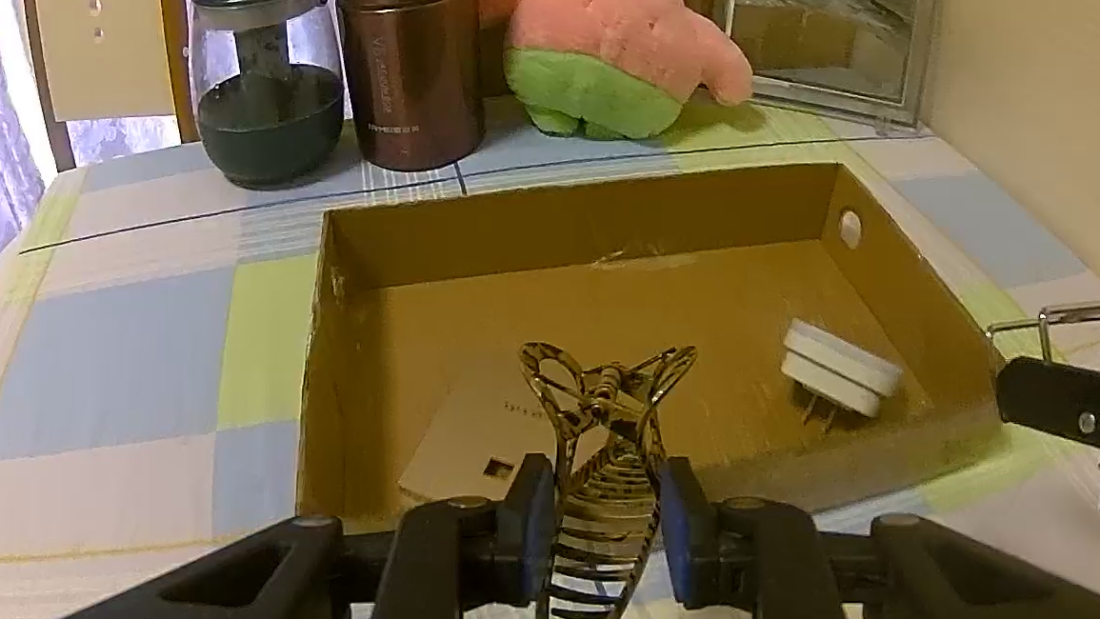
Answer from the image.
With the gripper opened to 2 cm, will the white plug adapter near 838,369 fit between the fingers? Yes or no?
no
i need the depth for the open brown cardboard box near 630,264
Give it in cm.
45.9 cm
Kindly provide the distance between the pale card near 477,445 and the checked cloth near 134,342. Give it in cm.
24.2 cm
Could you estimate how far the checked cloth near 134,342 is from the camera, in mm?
376 mm
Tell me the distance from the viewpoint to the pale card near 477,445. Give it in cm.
33.5 cm
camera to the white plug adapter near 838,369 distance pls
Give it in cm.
33.2 cm
